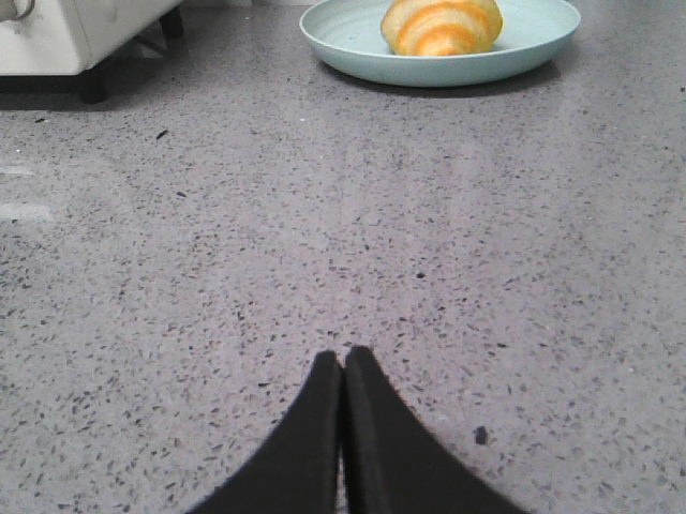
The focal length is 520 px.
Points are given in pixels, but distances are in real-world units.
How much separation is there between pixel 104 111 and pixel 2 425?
0.24m

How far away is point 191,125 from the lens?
0.33 metres

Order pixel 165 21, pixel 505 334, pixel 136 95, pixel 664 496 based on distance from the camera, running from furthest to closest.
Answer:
pixel 165 21 > pixel 136 95 > pixel 505 334 > pixel 664 496

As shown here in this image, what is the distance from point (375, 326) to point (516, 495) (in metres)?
0.07

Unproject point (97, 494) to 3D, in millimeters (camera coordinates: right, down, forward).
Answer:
(-68, 67, 143)

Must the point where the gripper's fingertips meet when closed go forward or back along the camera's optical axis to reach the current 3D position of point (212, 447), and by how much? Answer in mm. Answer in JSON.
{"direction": "forward", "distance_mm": 35}

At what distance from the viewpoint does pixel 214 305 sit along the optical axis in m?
0.20

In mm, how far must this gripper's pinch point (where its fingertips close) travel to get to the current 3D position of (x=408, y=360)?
61

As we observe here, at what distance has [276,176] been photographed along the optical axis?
10.80 inches

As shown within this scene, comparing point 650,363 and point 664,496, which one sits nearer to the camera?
point 664,496

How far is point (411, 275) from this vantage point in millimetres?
208

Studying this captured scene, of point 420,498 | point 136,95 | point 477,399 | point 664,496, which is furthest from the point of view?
point 136,95

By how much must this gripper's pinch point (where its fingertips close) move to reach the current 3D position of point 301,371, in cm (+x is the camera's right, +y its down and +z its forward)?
(-1.6, 0.9, 5.6)

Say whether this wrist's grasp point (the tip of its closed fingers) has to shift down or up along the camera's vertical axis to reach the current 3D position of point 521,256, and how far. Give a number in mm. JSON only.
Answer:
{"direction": "up", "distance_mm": 28}

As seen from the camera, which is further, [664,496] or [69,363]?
[69,363]

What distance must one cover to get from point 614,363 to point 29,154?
31.3cm

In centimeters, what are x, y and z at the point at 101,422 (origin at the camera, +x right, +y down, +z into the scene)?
(-7.5, 5.4, 16.1)

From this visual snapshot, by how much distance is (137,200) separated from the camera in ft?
0.85

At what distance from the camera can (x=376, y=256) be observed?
21.8 centimetres

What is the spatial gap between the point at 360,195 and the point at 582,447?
147 millimetres

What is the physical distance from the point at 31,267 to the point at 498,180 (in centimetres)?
21.5

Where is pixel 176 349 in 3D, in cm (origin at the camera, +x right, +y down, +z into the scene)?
(-5.9, 3.6, 18.2)

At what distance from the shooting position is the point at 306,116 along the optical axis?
1.084 feet

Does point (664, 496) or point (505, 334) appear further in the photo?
point (505, 334)

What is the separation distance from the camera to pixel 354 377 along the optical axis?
0.10 meters

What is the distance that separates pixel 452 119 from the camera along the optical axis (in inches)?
12.47

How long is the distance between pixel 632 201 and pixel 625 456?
0.13 meters
